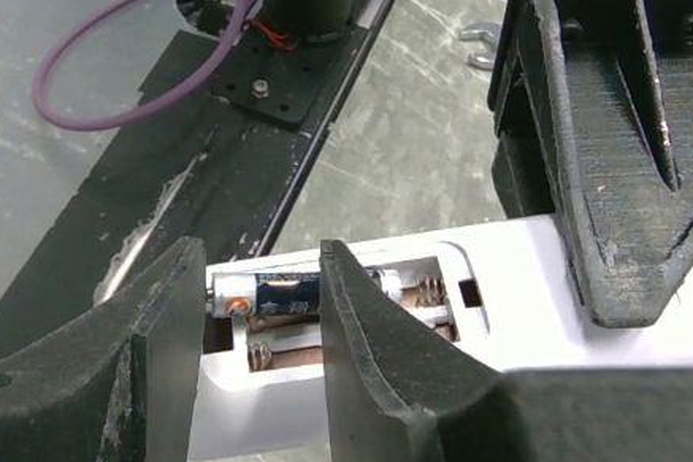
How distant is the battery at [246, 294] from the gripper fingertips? roughly 8 millimetres
